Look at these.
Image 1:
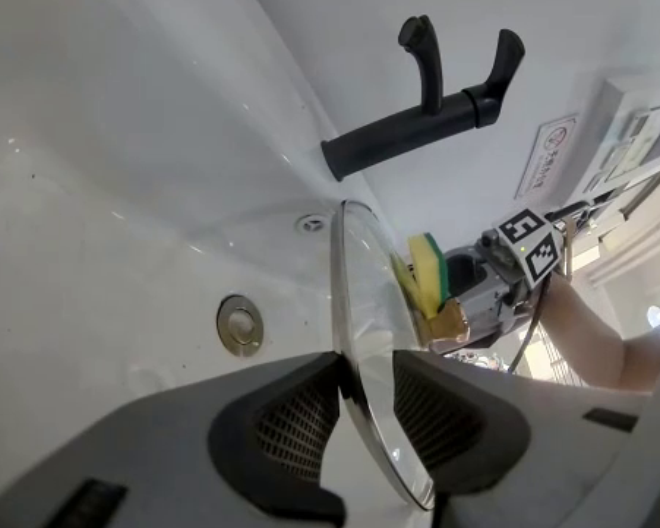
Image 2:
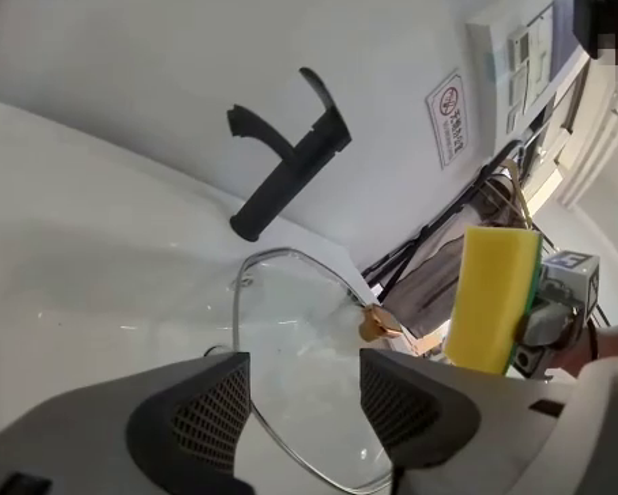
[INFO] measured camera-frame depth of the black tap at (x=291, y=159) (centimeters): 21.3
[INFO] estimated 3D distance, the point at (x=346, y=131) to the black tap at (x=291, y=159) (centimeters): 6.6
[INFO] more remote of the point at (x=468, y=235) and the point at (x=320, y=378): point at (x=320, y=378)
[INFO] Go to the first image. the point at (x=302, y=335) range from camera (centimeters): 28.6
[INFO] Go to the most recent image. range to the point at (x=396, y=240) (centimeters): 64.9
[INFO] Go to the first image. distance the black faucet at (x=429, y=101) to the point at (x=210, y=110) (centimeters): 17.6
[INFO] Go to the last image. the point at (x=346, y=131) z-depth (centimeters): 20.0
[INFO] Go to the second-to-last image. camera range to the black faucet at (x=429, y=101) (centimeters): 15.3
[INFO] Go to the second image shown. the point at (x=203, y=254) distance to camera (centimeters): 19.6
